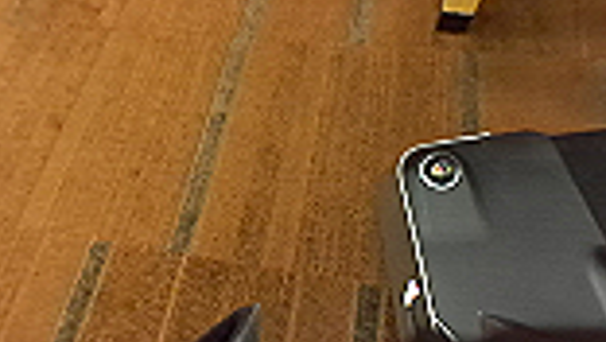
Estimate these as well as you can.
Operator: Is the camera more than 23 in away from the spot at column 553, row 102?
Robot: yes
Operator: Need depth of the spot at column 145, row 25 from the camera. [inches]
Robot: 42.3 in
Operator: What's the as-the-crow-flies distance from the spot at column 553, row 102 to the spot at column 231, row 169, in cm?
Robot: 78.1 cm
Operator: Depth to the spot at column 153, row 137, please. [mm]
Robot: 907 mm
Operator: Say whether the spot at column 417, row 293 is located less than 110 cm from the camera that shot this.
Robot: yes
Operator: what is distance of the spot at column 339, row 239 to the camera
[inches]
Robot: 30.2 in
